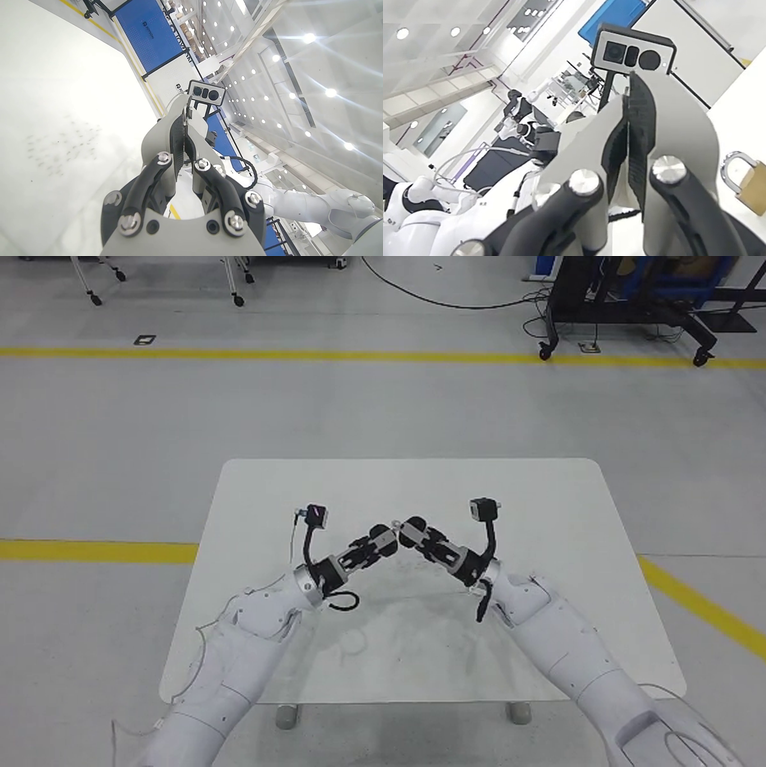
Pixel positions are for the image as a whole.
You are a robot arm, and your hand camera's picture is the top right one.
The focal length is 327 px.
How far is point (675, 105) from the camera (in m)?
0.103
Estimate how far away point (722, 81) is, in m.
1.957
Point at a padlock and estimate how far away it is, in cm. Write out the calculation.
Location: (758, 186)
Endpoints: (736, 197), (760, 162)
Size in the image = sqrt((760 - 736)**2 + (197 - 162)**2) = 42 px
True size ~ 4.2 cm
Depth = focal length * true size / size in the image = 327 * 4.2 / 42 = 32.7 cm
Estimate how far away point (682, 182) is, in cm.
8.3
